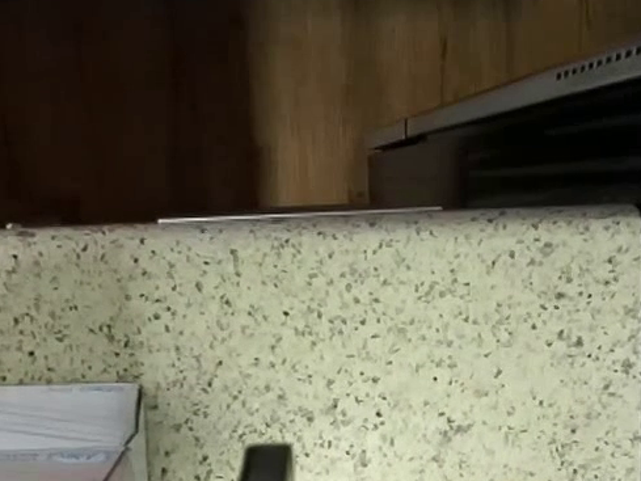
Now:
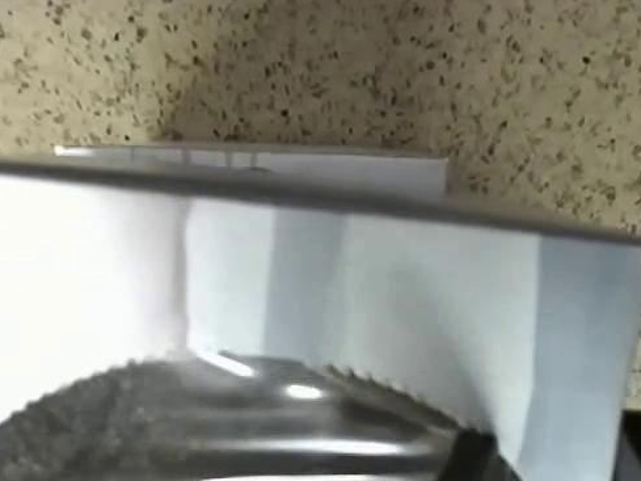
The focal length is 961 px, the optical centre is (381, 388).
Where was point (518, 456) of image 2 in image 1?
out of view
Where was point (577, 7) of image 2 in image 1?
[277, 273]
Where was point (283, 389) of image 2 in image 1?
out of view
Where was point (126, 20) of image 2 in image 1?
out of view
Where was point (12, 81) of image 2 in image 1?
out of view
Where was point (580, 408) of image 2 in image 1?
out of view
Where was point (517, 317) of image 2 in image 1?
out of view
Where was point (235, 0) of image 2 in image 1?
out of view
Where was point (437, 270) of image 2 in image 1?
out of view
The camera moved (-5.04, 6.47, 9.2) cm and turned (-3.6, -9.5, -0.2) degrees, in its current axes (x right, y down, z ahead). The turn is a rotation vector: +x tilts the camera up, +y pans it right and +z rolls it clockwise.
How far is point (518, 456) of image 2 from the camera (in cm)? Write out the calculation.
In image 1: out of view, so can't triangulate
Depth by eye: about 16.2 cm
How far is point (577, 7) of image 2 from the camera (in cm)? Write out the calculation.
In image 1: (277, 273)
Lens distortion: small
Corrected for the turn = (277, 273) rotated by (3.6, 9.5, 0.2) degrees = (437, 212)
Disparity in y = 212 - 7 = 205 px
Pixels from centre = 212 - 388 = -176 px
Depth = (focal length * move down - pixels from centre * move ahead) / disparity = (961 * 6.47 - (-176) * 9.2) / 205 = (6217.67 - (-1619.2)) / 205 = 7836.87 / 205 = 38.2 cm
